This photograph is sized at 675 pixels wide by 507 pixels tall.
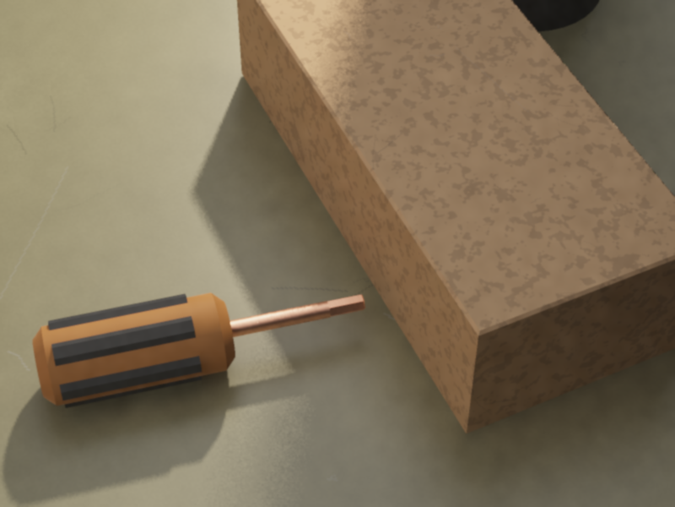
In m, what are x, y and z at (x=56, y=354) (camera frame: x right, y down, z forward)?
(-0.073, 0.026, 0.385)

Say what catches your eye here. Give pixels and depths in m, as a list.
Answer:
- screwdriver [152, 345]: 0.390 m

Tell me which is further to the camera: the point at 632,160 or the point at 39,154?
the point at 39,154

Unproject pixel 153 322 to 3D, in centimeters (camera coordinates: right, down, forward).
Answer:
(-4.9, 1.8, 39.2)

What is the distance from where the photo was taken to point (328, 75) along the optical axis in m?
0.42

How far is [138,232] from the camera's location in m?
0.44

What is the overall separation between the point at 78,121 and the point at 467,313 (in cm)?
16.7

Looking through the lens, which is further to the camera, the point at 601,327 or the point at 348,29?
the point at 348,29

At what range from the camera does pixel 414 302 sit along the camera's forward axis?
39.9 cm

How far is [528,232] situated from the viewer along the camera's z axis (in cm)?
38.2

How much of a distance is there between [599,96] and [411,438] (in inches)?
5.75

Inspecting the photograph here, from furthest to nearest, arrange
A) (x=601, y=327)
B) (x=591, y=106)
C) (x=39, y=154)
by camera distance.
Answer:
1. (x=39, y=154)
2. (x=591, y=106)
3. (x=601, y=327)

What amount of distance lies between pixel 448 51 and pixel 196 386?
12.0cm

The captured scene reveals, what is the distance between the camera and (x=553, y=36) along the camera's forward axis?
49.8cm

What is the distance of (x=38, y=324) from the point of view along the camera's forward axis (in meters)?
0.42

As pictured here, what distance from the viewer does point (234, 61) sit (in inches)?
19.30

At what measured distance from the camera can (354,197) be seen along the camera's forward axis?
1.368ft
